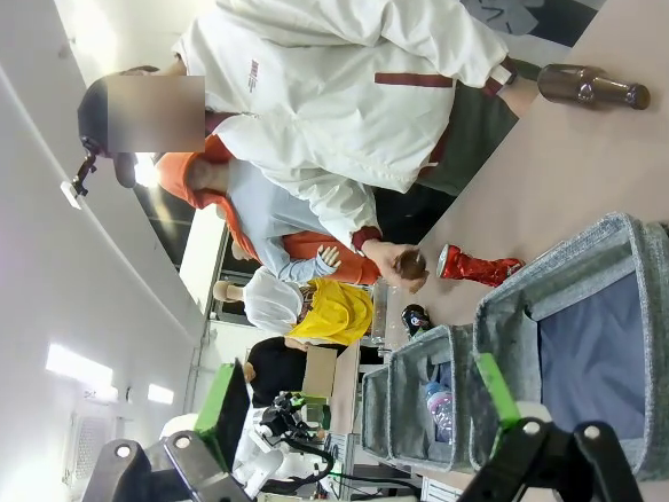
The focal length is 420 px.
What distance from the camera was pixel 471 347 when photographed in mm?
554

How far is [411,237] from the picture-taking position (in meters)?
1.508

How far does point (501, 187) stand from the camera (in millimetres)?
672

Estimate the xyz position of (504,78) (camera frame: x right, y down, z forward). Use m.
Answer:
(0.289, -0.297, 0.626)

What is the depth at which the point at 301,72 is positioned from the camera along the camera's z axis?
707mm

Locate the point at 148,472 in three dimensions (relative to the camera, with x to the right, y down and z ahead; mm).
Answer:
(-48, 56, 88)

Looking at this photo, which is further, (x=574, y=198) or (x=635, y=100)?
(x=574, y=198)

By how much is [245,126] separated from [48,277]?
202.4cm

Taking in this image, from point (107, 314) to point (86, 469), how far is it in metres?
1.205

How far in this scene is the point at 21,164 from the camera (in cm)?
171.0

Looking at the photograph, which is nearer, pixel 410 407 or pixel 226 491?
pixel 226 491

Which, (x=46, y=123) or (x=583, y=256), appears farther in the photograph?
(x=46, y=123)

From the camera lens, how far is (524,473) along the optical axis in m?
0.074

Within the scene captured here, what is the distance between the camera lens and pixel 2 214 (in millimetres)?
1604

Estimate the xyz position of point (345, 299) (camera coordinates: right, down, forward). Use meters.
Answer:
(0.068, 0.307, 2.601)

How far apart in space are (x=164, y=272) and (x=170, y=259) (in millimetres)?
251

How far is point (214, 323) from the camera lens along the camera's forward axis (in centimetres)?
512.6

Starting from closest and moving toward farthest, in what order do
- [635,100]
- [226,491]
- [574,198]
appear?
[226,491] < [635,100] < [574,198]

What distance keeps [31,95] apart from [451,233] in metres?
2.163

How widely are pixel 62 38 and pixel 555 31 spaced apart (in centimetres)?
247.3

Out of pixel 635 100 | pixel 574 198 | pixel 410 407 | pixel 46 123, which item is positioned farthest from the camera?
pixel 46 123

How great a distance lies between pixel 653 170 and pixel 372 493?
2.500 meters

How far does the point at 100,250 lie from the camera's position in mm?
2729
